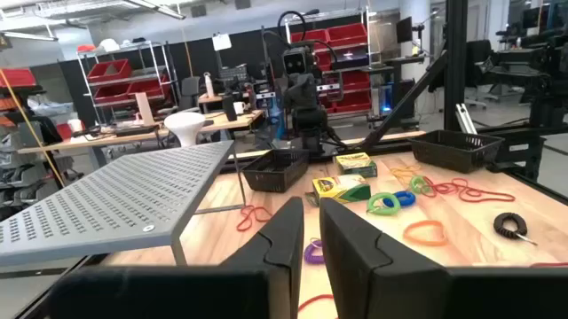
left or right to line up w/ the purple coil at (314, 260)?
right
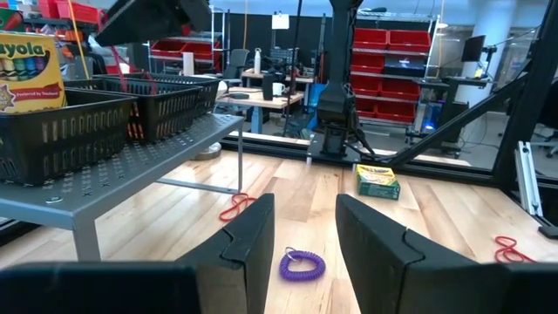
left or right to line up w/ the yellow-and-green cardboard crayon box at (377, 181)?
right
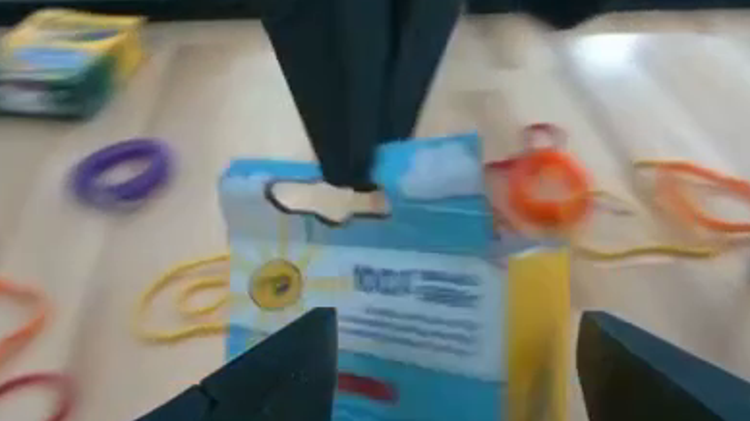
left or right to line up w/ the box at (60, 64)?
left
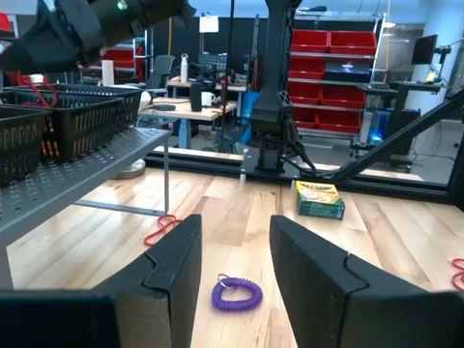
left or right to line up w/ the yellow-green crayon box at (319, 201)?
right
